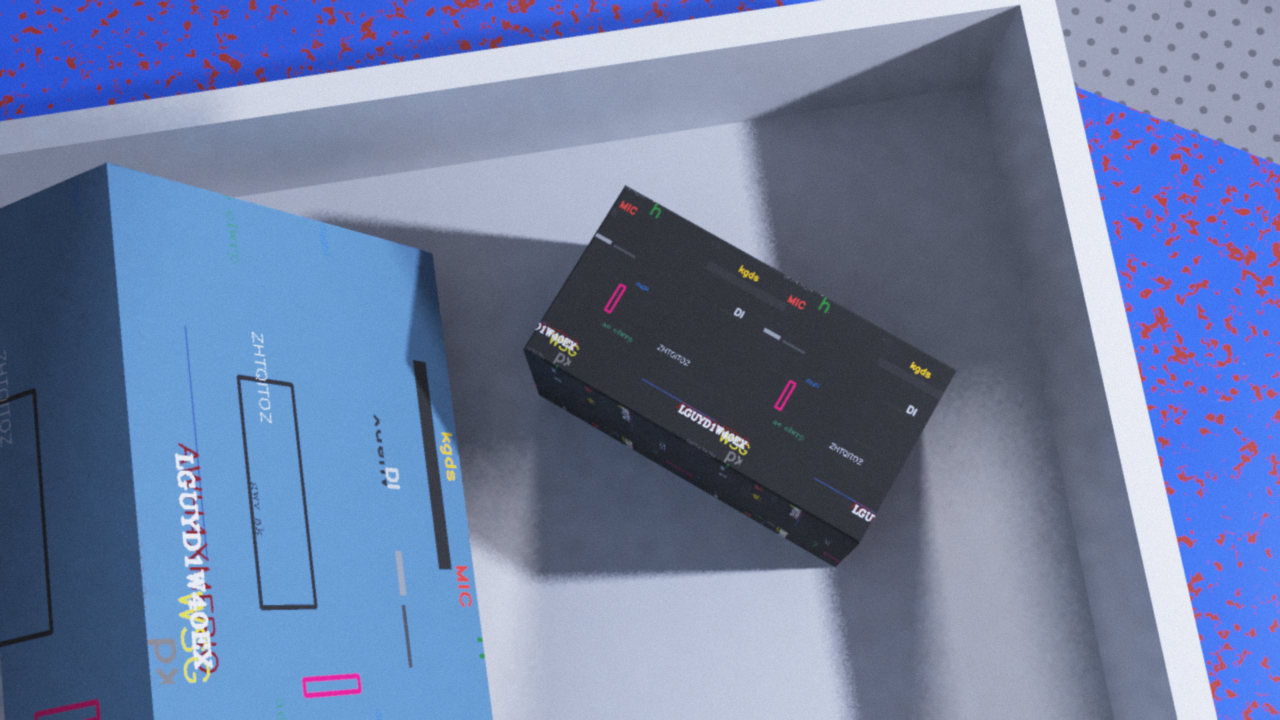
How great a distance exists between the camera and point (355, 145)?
1.928ft

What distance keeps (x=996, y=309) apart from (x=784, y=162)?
0.313ft

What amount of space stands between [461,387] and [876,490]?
0.165 m

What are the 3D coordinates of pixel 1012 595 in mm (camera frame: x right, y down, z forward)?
(131, 83, 583)

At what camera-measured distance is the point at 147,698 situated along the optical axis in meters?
0.428

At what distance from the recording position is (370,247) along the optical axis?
55.4cm

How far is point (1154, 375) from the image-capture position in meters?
0.603

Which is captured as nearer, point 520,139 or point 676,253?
point 676,253

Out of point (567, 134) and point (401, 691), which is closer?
point (401, 691)

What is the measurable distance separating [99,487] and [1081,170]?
32.0 cm

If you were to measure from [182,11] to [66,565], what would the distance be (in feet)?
0.887

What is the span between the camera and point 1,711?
57.9 cm

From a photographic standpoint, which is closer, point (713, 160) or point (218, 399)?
point (218, 399)

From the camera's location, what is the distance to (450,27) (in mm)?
637

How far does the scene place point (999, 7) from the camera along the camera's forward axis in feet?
1.823

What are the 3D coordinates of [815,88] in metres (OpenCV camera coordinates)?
(0.064, -0.099, 0.602)

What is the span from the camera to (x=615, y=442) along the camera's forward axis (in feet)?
1.960

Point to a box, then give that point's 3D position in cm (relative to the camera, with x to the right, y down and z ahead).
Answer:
(734, 376), at (3.0, 0.5, 52.6)
